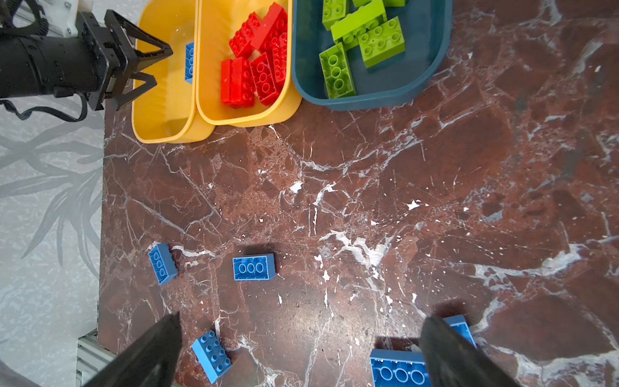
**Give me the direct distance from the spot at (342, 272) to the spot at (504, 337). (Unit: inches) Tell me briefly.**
My estimate is 6.8 in.

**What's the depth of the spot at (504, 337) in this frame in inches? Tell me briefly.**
Around 10.2 in.

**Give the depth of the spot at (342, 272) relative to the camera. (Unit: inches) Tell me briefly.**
12.9 in from the camera.

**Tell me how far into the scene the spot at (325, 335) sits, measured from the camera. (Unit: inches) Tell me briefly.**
I'd estimate 13.2 in.

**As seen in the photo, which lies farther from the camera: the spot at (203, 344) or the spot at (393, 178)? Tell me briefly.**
My answer is the spot at (203, 344).

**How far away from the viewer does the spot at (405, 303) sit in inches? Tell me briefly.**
It's 11.7 in away.

